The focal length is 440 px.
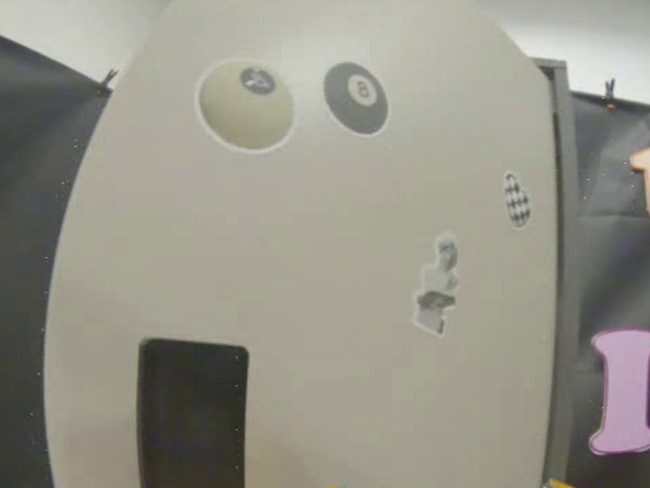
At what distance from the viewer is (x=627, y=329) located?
0.692 metres

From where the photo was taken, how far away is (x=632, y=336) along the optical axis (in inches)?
26.78

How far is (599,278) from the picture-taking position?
0.748m

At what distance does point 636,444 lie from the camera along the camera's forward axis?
1.973 ft

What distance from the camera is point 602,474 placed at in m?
0.611

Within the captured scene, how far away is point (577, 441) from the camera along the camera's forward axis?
657 mm

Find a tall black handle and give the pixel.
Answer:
(195,443)

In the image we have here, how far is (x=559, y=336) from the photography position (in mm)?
330

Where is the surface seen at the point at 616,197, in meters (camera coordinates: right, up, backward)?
(0.600, 0.140, -0.788)

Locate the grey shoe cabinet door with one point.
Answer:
(304,270)

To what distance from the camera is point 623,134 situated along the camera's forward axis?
0.834 m
